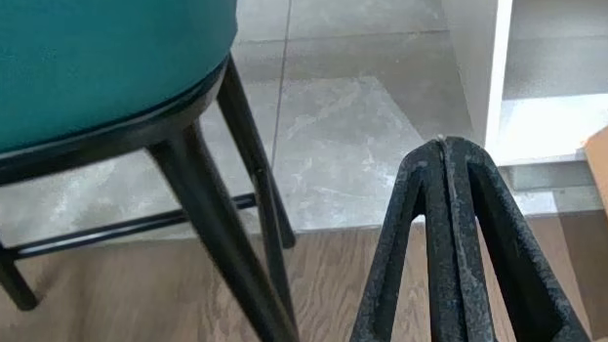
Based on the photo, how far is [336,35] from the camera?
1.475 meters

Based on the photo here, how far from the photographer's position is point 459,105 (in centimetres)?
122.9

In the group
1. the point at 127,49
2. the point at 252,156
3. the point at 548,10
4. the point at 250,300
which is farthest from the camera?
the point at 548,10

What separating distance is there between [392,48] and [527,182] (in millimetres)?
509

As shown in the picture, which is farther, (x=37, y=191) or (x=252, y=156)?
(x=37, y=191)

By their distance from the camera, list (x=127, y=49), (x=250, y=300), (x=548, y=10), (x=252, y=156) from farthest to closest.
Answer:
(x=548, y=10) → (x=252, y=156) → (x=250, y=300) → (x=127, y=49)

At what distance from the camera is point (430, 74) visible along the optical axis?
1.314 meters

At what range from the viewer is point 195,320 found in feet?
3.075

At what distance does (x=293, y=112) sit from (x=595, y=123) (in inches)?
22.90

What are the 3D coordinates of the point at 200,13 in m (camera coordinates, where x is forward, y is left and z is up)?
(0.372, 0.057, 0.089)

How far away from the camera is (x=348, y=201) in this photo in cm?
107.1

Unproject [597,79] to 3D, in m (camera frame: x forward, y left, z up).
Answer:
(1.043, -0.513, 0.160)

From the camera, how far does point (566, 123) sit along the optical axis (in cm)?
96.3

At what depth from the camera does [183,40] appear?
37.1 centimetres

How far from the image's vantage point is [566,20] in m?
1.139

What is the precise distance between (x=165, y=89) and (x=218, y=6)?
0.192 ft

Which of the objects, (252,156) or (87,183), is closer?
(252,156)

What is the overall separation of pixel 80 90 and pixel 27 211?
0.872m

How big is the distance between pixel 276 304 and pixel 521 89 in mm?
676

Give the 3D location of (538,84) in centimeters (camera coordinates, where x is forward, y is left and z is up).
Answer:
(105.8, -40.9, 15.1)

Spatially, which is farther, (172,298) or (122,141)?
(172,298)

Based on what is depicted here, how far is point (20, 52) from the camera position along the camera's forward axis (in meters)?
0.329

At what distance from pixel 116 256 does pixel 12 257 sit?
0.173m
